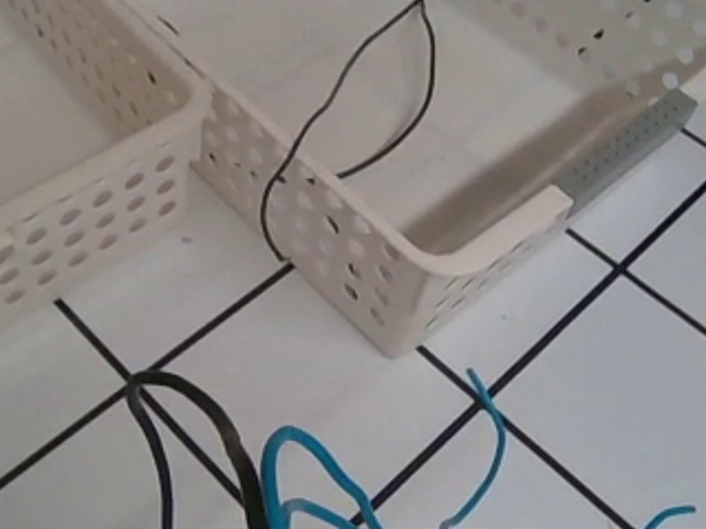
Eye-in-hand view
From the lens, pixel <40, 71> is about 43.3 centimetres away.
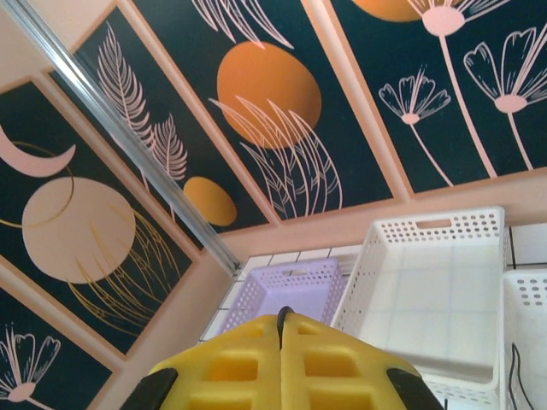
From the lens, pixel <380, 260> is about 74.9 centimetres away.
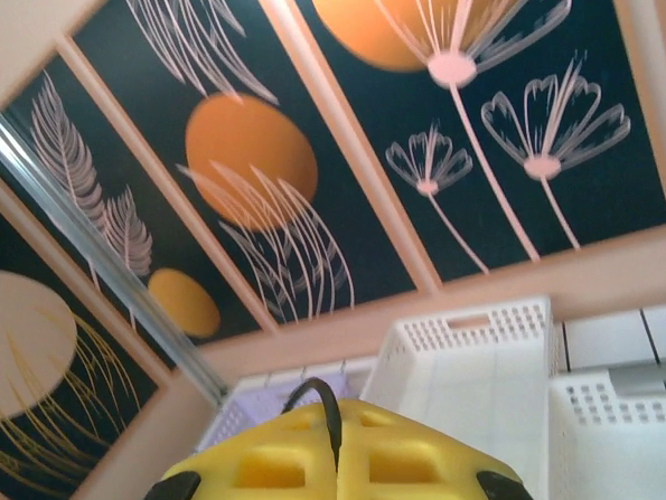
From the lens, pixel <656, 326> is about 57.9 centimetres away.
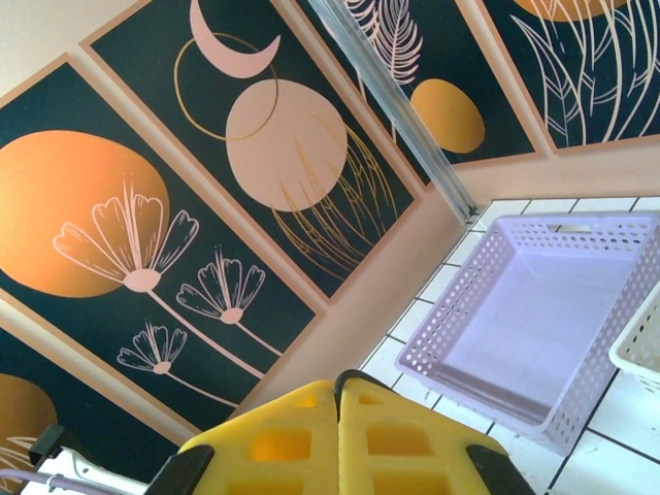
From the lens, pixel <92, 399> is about 66.4 centimetres away.
